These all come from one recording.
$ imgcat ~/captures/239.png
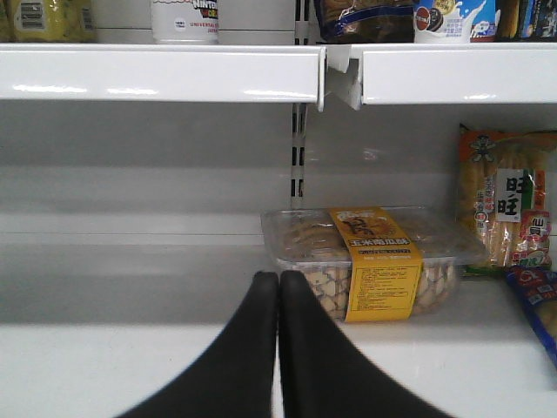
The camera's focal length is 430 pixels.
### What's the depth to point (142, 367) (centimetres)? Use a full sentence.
The depth at point (142, 367) is 42.2 cm.

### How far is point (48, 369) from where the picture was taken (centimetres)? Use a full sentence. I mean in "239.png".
The camera sees point (48, 369) at a depth of 41.8 cm.

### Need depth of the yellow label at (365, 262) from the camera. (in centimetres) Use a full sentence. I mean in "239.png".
The distance from the camera to the yellow label at (365, 262) is 44.0 cm.

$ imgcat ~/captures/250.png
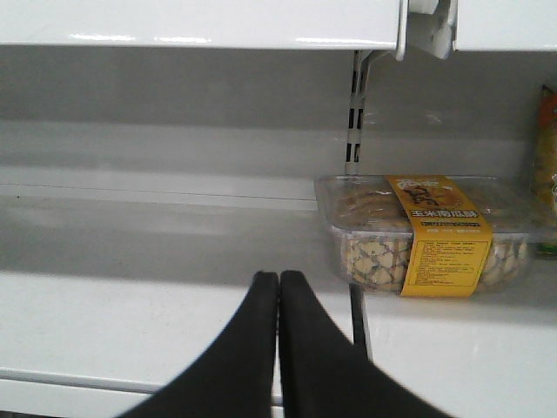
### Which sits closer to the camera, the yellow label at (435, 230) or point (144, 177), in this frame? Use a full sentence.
Of the two, the yellow label at (435, 230) and point (144, 177), the one nearest the camera is the yellow label at (435, 230).

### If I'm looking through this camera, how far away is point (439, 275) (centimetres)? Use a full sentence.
The estimated depth of point (439, 275) from the camera is 43.2 cm.

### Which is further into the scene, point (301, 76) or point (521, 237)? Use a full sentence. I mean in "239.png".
Measured from the camera, the farther of point (301, 76) and point (521, 237) is point (521, 237).

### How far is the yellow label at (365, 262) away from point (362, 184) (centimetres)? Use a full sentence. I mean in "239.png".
The Euclidean distance from the yellow label at (365, 262) to point (362, 184) measures 22.0 cm.

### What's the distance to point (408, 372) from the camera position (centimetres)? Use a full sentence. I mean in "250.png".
By my estimate, point (408, 372) is 35.7 cm from the camera.

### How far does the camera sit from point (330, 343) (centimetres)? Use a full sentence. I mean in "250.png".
From where the picture was taken, point (330, 343) is about 8.1 cm away.

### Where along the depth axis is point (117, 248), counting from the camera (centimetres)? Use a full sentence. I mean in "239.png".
Seen from the camera, point (117, 248) lies at a depth of 66.1 cm.

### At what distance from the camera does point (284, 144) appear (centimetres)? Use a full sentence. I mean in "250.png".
The z-distance from the camera to point (284, 144) is 61.6 cm.

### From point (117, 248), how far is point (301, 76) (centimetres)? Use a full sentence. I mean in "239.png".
Point (117, 248) and point (301, 76) sit about 50.8 cm from each other.

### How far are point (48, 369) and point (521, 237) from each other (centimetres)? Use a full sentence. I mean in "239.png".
The distance of point (48, 369) from point (521, 237) is about 57.0 cm.

